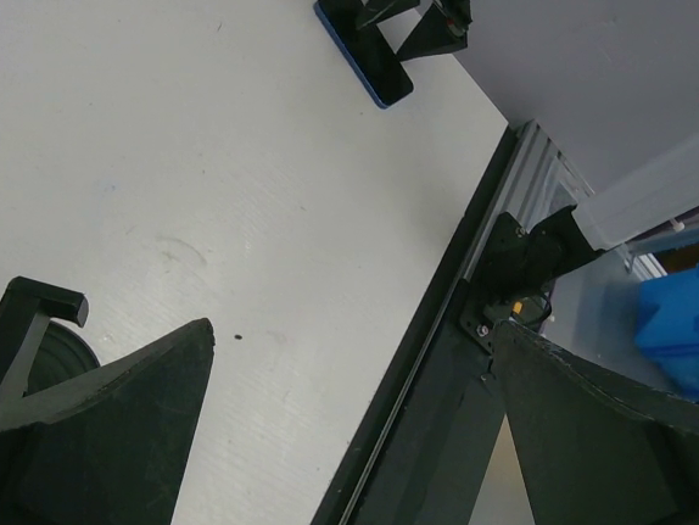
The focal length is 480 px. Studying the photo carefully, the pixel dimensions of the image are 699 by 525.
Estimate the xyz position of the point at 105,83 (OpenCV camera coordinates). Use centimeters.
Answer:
(-20.2, -14.8, 40.0)

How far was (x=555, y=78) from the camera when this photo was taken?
2.299ft

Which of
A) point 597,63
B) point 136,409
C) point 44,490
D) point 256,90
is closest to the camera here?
point 44,490

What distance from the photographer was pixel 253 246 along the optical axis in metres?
0.437

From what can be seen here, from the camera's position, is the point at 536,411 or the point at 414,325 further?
the point at 414,325

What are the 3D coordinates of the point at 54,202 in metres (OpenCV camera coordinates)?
(-0.219, -0.044, 0.356)

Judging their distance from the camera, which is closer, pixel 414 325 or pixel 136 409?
pixel 136 409

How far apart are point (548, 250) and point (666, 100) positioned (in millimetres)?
346

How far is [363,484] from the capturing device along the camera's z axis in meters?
0.438

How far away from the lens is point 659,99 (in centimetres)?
65.7

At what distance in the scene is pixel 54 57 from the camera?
383 mm

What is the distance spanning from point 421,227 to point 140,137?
1.023 feet

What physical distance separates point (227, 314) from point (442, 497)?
0.935 ft

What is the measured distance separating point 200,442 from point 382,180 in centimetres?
33.2

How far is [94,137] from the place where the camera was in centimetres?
38.4

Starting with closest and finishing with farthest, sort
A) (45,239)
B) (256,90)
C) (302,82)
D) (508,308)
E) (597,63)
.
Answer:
(45,239) → (256,90) → (302,82) → (508,308) → (597,63)

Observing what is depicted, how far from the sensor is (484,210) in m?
0.643

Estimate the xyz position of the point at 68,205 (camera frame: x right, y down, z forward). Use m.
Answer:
(-0.211, -0.043, 0.361)

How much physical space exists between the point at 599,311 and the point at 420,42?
0.481 m

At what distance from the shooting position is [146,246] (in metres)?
0.384

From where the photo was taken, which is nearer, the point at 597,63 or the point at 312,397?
the point at 312,397

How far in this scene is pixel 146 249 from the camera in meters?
0.384

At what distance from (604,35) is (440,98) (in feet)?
0.765
